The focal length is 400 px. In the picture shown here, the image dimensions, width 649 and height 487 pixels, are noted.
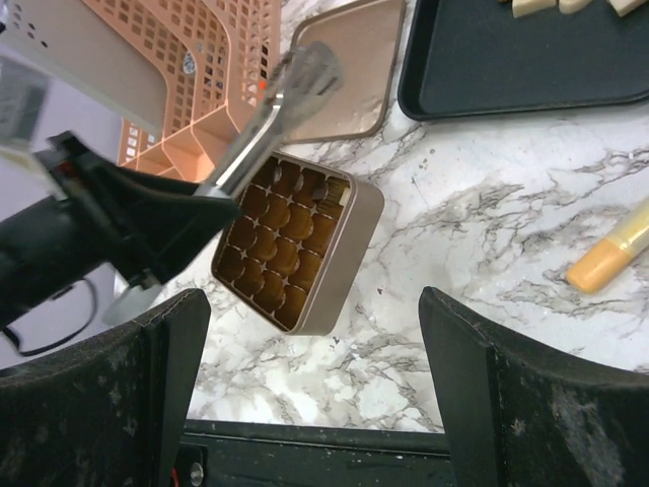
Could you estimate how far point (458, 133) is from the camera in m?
0.40

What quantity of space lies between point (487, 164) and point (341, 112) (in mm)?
208

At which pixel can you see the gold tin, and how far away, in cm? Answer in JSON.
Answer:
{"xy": [350, 244], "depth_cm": 42.4}

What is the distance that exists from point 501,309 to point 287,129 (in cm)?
23.9

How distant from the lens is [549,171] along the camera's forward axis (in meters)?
0.34

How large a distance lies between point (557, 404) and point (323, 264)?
35.0 centimetres

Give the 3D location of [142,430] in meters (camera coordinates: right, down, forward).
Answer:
(-0.045, 0.045, 0.096)

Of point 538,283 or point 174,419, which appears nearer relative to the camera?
point 174,419

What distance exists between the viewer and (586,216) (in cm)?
31.7

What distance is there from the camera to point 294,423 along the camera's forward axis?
0.47 m

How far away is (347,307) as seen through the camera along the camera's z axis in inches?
17.72

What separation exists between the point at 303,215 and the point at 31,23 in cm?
39.3

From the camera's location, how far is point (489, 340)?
91 millimetres

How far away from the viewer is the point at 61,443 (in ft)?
0.22

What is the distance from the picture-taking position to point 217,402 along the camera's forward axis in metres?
0.56

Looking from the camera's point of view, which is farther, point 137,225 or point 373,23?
point 373,23

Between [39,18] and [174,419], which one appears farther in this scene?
[39,18]

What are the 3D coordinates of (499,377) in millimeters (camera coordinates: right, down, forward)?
(35, 26, 80)
